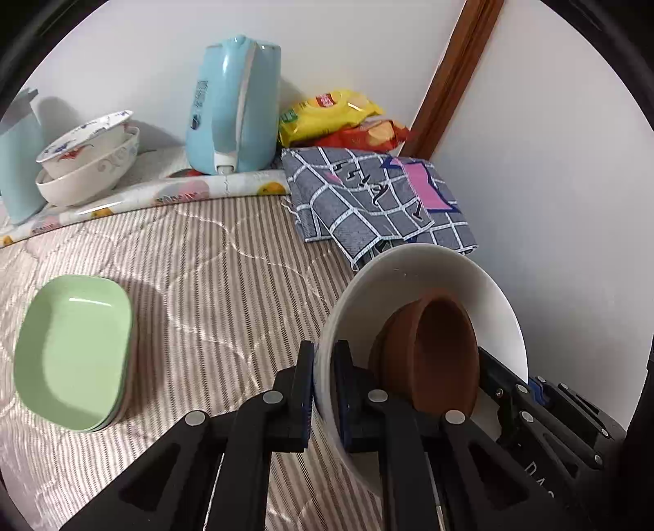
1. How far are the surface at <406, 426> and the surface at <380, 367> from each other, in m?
0.042m
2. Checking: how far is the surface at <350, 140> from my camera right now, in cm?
34.9cm
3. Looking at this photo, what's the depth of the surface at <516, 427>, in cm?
6.9cm
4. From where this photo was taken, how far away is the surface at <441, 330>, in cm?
12.4cm
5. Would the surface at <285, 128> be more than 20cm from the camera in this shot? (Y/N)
Y
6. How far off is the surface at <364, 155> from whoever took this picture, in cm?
31.5cm
